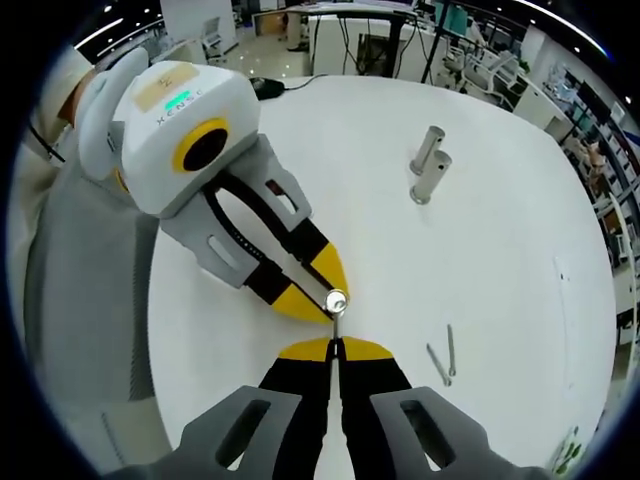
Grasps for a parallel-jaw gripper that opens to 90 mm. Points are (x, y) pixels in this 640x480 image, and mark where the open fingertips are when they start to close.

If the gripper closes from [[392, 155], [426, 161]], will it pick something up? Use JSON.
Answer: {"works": false, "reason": "slips"}

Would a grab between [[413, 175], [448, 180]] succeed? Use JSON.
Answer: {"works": true}

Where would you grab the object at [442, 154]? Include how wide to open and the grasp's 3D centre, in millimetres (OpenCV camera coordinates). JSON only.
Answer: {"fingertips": [[413, 165], [448, 188]], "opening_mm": 43, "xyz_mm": [103, -69, 192]}

